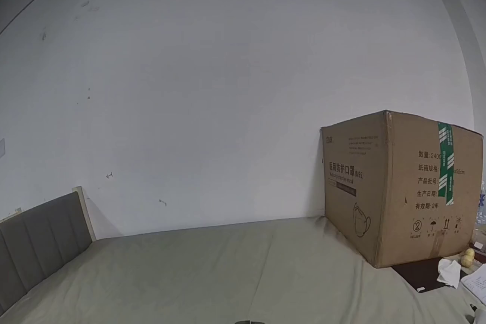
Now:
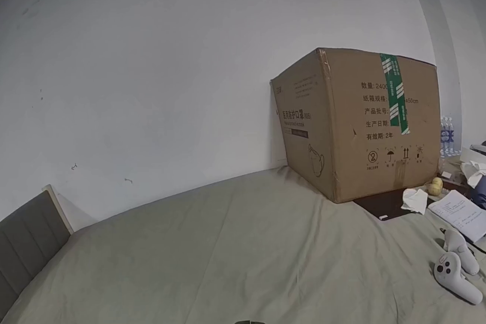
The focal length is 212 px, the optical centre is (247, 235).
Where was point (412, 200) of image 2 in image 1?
[447, 272]
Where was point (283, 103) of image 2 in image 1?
[332, 154]
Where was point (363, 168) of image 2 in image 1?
[407, 236]
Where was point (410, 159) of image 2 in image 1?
[449, 229]
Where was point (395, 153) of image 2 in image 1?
[437, 223]
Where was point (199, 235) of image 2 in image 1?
[236, 280]
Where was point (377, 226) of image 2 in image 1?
[415, 298]
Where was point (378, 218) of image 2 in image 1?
[416, 289]
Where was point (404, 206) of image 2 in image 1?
[439, 278]
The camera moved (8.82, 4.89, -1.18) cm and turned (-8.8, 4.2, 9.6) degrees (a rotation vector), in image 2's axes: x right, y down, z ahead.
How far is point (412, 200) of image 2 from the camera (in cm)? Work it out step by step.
Match in image 1: (447, 272)
Lens distortion: too large to triangulate
Estimated depth: about 54.9 cm
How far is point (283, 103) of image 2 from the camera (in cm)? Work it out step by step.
Match in image 1: (332, 154)
Lens distortion: too large to triangulate
Estimated depth: about 89.0 cm
